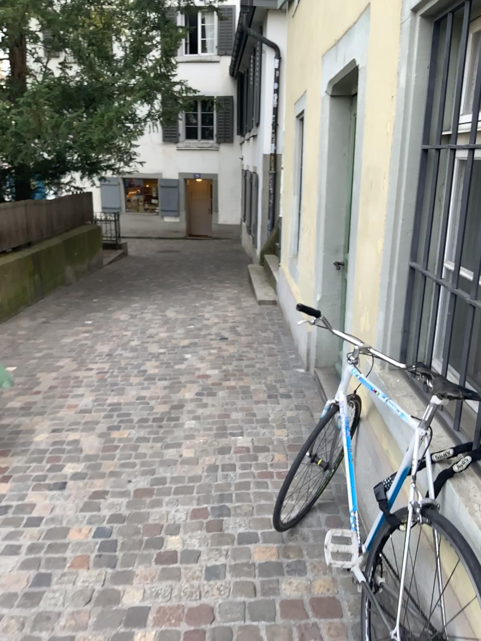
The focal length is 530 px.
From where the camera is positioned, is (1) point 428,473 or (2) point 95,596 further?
(2) point 95,596

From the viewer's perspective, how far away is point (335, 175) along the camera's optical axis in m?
3.83

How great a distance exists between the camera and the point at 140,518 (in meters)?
2.48

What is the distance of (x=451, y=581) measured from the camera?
1.45 m

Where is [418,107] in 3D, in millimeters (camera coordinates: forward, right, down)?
(2004, 672, -773)

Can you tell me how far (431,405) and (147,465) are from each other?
1.90 metres

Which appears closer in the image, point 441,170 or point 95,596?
point 441,170

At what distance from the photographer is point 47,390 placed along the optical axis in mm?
4184

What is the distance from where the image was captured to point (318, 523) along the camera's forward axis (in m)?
2.38

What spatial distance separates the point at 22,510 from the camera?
2.57m

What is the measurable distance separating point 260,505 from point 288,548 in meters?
0.33

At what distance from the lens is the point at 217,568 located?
213 centimetres

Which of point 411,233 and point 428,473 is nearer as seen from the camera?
point 428,473

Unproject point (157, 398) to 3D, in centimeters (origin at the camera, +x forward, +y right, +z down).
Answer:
(395, -60, 63)

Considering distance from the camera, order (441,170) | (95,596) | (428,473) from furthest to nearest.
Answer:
(95,596) → (441,170) → (428,473)

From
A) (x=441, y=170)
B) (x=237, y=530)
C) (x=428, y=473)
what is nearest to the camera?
(x=428, y=473)

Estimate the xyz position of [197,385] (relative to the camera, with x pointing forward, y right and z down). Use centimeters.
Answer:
(417, -33, 56)

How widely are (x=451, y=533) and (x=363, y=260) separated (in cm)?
149

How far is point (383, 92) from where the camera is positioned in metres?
2.33

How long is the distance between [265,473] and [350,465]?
0.52 meters

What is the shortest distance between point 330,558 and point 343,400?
622mm

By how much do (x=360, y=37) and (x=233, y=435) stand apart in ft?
7.60

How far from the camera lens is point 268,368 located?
4484 mm
